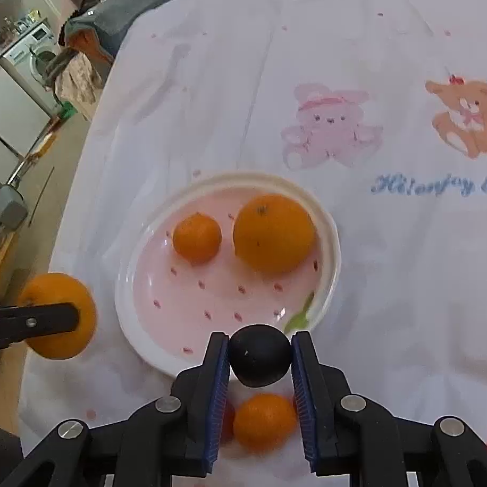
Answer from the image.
What is the depth value of the pink strawberry-pattern plate? A rough figure will do.
0.29 meters
Any idea how wide the large orange at pixel (274, 231) is? A rough figure will do.
0.06 meters
Please tell me the depth of the large orange at pixel (274, 231) as seen from the camera. A rough figure will do.
0.24 meters
